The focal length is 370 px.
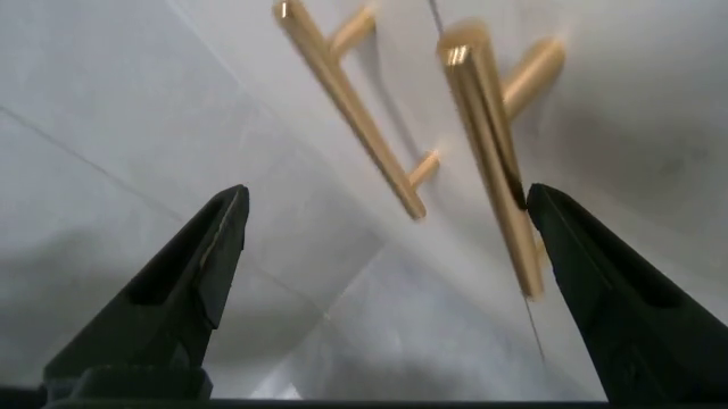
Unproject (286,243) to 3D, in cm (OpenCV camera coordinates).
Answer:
(-14.3, 7.2, 68.3)

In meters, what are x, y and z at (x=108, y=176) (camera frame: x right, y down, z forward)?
(-0.321, -0.035, 0.464)

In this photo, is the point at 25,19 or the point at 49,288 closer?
the point at 25,19

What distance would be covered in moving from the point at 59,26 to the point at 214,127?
7.35 inches

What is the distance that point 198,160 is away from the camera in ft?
1.708

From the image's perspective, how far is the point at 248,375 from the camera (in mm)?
819

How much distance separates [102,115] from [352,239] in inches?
18.89

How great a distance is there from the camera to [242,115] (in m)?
0.523

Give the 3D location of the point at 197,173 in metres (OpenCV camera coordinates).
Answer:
(-0.237, -0.044, 0.527)

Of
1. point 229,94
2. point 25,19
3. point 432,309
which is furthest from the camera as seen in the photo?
point 432,309

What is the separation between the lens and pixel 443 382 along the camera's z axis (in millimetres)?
702

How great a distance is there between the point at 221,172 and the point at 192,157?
46mm

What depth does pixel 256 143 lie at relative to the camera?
0.554m

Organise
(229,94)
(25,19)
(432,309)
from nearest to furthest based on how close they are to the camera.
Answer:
(25,19)
(229,94)
(432,309)

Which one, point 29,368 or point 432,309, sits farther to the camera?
point 432,309

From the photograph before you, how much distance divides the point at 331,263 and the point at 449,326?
0.270 metres

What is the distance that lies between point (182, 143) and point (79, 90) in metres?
0.123

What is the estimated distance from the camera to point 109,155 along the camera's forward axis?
454 mm

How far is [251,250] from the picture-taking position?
0.653 m

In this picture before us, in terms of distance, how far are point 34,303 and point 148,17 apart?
1.343 ft

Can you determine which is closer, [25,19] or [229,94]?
[25,19]

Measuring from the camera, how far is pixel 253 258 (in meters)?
0.659

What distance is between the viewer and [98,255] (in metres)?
0.508
